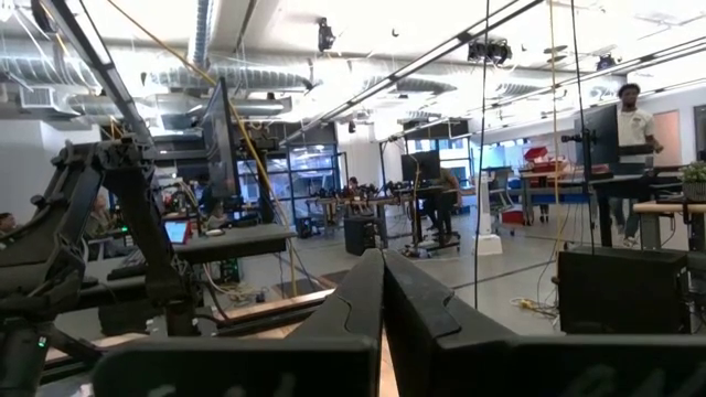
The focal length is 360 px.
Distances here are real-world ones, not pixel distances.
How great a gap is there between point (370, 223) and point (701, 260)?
11.849 feet

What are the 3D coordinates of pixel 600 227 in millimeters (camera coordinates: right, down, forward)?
(2130, 222, 3009)

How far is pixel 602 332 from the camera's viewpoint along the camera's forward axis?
6.485ft

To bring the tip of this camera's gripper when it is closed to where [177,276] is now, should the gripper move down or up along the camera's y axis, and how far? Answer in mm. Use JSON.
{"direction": "down", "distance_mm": 121}

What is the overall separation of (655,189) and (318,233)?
4.302 m

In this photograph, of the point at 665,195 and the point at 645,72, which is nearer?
the point at 665,195

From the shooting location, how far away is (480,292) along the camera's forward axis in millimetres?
3327

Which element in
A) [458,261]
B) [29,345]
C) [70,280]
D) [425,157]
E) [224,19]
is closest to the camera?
[29,345]

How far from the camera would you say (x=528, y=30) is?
4.429 meters

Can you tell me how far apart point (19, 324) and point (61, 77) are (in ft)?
15.245

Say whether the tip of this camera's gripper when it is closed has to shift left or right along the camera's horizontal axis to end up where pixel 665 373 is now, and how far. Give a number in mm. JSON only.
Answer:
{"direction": "right", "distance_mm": 22}

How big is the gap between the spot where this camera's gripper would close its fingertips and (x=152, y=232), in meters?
0.619

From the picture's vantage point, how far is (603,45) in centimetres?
500.7

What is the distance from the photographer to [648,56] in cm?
487.0

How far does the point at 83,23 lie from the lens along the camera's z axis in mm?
2498

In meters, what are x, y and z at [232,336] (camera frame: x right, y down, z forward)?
(-0.236, 0.273, 0.719)

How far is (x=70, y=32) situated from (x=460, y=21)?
12.554ft

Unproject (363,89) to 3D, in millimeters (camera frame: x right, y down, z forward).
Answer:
(202, -1594, 5113)

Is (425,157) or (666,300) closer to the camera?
(666,300)

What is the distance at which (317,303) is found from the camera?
2.817ft

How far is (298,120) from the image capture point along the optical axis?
565.5 cm

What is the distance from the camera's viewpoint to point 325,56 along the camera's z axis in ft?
16.285

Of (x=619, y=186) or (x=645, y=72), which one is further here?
(x=645, y=72)

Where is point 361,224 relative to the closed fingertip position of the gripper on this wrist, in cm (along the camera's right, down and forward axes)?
(16.2, 31.2, 507.4)

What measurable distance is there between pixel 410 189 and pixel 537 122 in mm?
2339

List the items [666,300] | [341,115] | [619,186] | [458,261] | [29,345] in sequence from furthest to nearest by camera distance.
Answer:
[341,115], [458,261], [619,186], [666,300], [29,345]

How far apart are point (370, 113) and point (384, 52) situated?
3.434 feet
